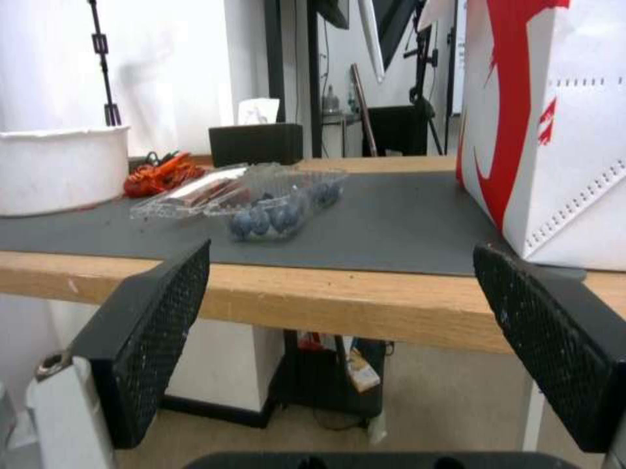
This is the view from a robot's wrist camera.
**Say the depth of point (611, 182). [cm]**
Approximately 20.7 cm.

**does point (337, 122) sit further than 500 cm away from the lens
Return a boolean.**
False

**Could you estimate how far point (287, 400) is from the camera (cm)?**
It's roughly 119.4 cm from the lens.

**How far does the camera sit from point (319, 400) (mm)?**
1166 mm, roughly.

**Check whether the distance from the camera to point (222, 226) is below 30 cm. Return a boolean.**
False

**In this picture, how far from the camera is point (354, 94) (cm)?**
The camera is 263.7 cm from point (354, 94).

